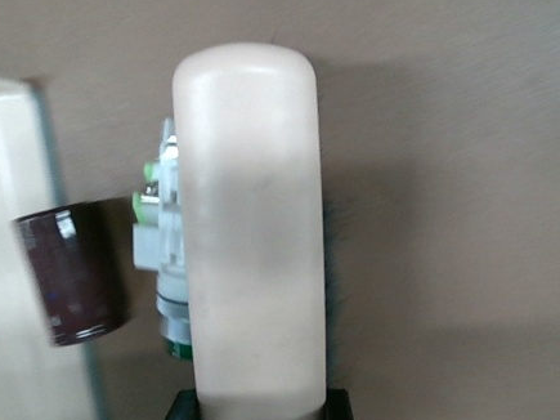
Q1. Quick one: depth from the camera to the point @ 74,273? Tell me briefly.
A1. Somewhere near 180 mm.

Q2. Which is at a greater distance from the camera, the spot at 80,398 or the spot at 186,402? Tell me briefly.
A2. Probably the spot at 80,398.

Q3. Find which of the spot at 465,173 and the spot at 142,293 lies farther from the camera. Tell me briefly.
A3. I think the spot at 142,293.

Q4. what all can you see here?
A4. there's a long pale rounded object, a dark brown cylinder, a white and green toy-like thing, part of another whitish object, and the dark tips of a gripper on a brown surface.

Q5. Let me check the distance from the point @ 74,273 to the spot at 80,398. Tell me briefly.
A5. Somewhere around 70 mm.

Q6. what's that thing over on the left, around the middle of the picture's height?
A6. it's a shiny, dark reddish-brown cylinder.

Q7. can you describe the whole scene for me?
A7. a long off-white object with rounded corners fills the middle of the view, with dark gripper tips at the bottom edge and a white and green gadget partly hidden behind its left side. further left there's a glossy dark brown cylinder next to a whitish object cut off by the frame. everything's on a plain brownish surface, and the right side is empty apart from shadows.

